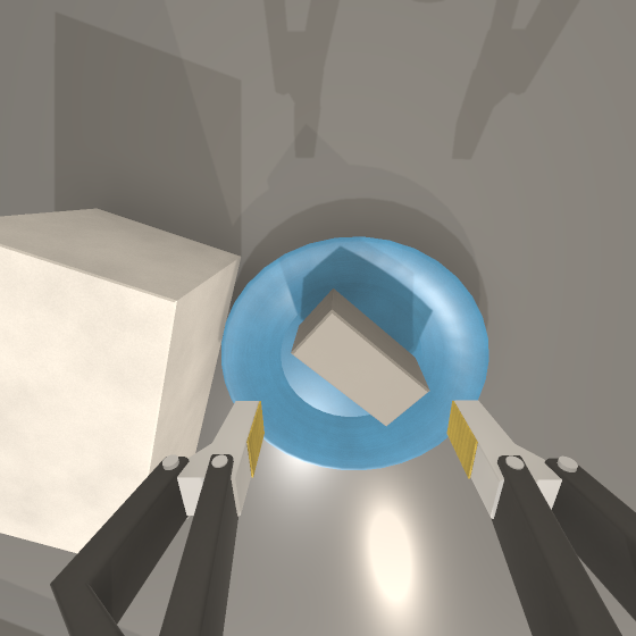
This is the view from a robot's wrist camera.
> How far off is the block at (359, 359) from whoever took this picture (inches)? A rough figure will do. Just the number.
7
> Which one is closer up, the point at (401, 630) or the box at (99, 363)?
box at (99, 363)
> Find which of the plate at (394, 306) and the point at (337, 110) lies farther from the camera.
plate at (394, 306)
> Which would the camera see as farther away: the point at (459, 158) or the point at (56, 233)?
point at (459, 158)
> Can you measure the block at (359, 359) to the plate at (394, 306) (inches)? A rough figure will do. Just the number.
2
